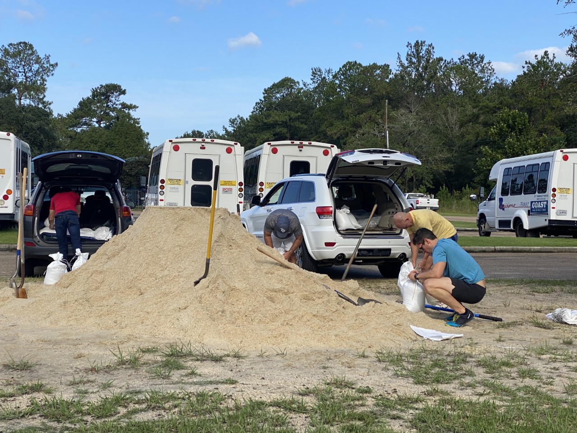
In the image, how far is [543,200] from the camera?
2258cm

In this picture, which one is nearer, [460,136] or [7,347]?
[7,347]

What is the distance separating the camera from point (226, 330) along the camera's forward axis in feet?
22.9

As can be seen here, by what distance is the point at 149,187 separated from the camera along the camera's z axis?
881 inches

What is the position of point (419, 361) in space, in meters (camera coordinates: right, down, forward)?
(1.16, 1.27, 6.06)

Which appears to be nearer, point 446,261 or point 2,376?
point 2,376

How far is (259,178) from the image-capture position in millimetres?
21172

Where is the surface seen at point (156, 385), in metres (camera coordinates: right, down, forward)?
(-0.98, 1.25, 5.11)

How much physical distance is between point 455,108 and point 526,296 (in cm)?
7152

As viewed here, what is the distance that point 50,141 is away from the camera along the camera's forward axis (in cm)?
6944

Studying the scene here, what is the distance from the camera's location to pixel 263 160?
2108cm

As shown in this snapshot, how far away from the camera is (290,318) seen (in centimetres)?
738

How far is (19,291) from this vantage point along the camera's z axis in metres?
9.17

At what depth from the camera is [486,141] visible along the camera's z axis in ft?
225

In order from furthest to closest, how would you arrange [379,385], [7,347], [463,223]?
[463,223] > [7,347] > [379,385]

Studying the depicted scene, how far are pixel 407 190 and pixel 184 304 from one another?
61.8m

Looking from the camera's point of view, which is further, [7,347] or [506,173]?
[506,173]

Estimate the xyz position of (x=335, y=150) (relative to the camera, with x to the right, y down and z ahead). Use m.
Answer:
(1.49, -2.09, 21.92)

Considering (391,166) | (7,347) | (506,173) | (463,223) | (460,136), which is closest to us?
(7,347)

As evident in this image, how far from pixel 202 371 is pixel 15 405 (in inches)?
59.4

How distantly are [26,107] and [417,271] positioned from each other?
223 feet

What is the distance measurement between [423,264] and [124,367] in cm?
435

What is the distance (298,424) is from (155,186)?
1705 centimetres
